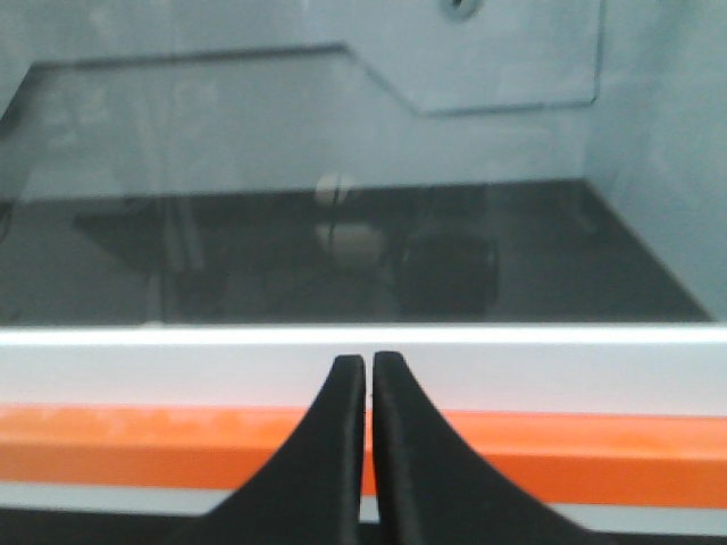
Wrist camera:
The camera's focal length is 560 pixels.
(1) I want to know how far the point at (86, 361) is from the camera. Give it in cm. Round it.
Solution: 24 cm.
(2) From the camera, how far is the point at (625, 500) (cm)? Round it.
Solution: 21 cm.
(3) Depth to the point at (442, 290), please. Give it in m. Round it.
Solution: 0.60 m.
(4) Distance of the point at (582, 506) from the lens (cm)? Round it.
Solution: 21 cm.
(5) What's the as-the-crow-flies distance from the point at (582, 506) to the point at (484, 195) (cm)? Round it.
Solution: 69 cm.
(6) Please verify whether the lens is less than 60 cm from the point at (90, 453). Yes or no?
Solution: Yes.
